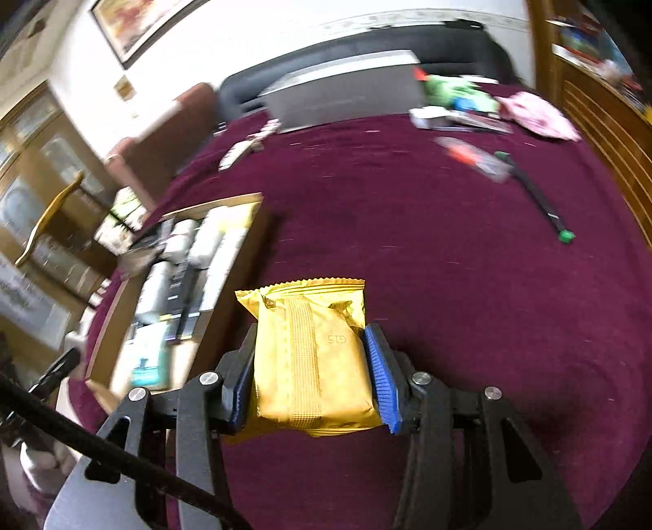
1. Give the pixel coordinates of the yellow snack packet. Return JSON.
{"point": [312, 351]}
2. Camera-to-surface at (410, 129) range? In inches, please. Return JSON.
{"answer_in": 12.9}
3. Depth estimate for the surface at (428, 129), please. In inches, please. Return JSON.
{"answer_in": 12.4}
4. Point to any tray. Return JSON.
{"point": [241, 202]}
